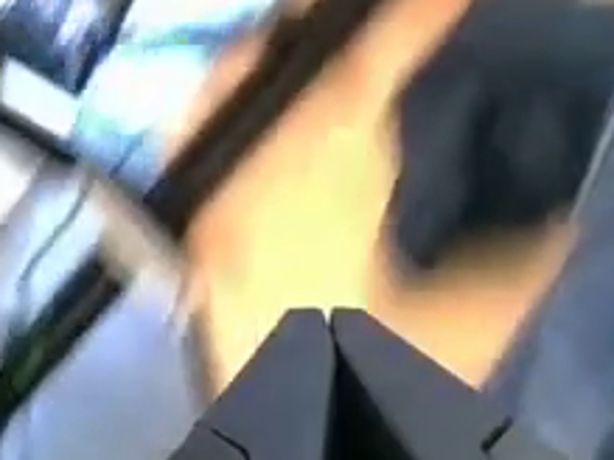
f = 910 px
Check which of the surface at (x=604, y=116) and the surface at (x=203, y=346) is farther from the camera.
the surface at (x=203, y=346)
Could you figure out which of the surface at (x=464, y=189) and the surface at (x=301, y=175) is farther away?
the surface at (x=301, y=175)
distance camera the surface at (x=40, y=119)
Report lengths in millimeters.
about 694 mm
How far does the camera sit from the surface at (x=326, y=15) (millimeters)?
about 714 mm
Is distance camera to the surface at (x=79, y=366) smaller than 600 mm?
no
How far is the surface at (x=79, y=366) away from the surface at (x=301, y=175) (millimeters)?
about 276 mm
